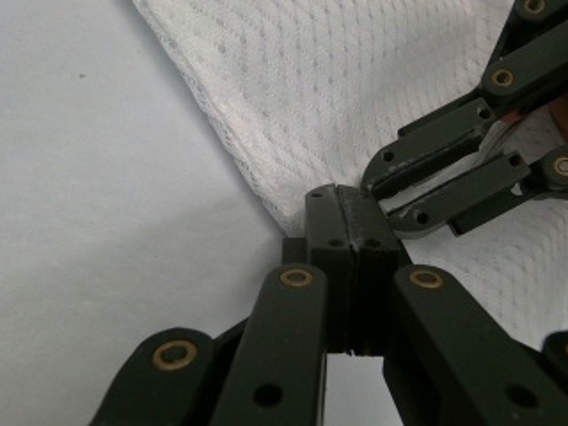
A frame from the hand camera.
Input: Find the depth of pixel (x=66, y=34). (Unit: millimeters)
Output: 94 mm
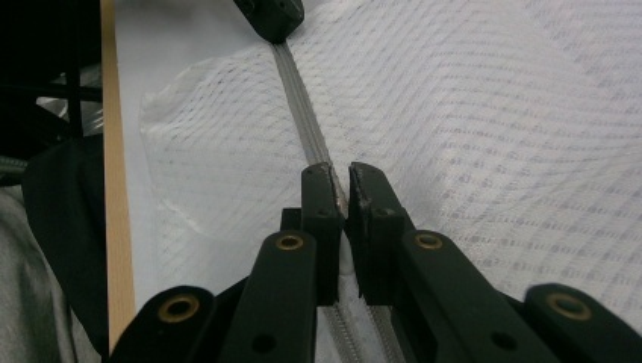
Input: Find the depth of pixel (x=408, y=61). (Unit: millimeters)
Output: 144 mm
